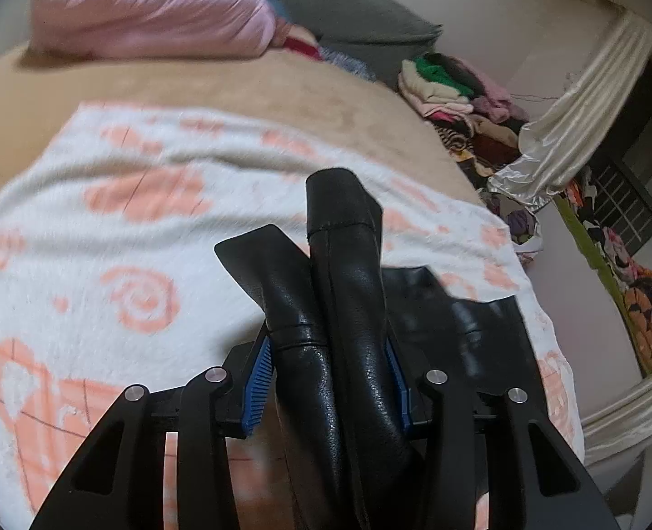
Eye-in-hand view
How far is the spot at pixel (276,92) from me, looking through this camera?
0.609 m
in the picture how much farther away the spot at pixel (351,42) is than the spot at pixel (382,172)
0.786 m
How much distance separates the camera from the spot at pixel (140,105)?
0.339 m
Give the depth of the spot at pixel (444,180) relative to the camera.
0.763 m
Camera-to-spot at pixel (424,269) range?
0.369 m
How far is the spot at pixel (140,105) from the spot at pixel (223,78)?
0.284 m
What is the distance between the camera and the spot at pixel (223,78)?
0.542 m
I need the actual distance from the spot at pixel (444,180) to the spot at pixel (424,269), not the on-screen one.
0.521 m
